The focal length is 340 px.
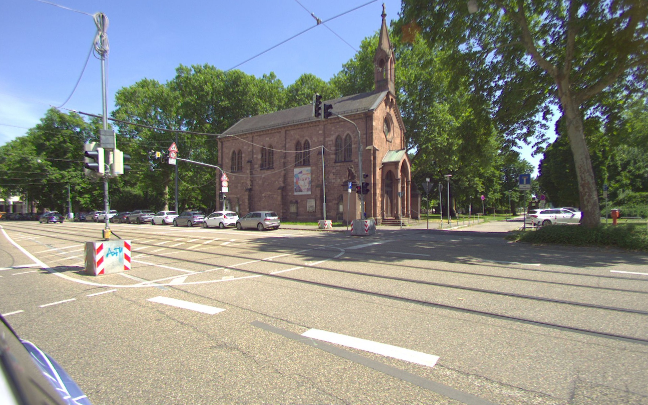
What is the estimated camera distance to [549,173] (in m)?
49.4

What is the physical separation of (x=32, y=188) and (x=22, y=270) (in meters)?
72.1

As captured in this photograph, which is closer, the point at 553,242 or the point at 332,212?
the point at 553,242

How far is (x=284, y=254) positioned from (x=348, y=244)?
4.65 meters

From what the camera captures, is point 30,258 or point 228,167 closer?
point 30,258

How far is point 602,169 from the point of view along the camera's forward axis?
39422mm

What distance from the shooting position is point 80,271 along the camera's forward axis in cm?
829

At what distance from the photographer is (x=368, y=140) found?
2889 centimetres

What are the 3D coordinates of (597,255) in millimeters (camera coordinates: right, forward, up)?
(9144, 11040, -1723)

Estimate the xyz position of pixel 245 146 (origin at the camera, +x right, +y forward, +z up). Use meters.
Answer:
(-8.11, 37.06, 5.89)

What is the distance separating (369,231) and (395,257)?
9.86 m

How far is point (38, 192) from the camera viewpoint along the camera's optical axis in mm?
63914

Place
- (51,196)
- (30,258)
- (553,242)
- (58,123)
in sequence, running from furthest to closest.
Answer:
(51,196) → (58,123) → (553,242) → (30,258)

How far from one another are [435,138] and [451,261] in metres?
29.3

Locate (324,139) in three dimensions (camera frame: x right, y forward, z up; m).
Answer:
(0.55, 31.45, 5.60)

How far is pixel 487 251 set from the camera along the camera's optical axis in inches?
463

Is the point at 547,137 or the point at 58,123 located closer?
the point at 547,137

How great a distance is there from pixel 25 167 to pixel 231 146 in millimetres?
41916

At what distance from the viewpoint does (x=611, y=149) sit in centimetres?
1700

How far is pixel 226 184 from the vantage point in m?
32.1

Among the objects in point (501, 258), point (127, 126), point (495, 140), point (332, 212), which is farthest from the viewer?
point (127, 126)

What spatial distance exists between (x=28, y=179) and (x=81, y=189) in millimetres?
7981

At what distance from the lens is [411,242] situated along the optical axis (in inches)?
627
